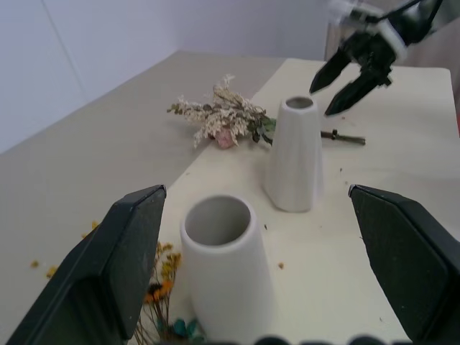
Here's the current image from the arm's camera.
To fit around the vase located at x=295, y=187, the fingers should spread 5.9 cm.
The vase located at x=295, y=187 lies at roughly 34.2 cm from the camera.
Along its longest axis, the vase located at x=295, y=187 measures 14.2 cm.
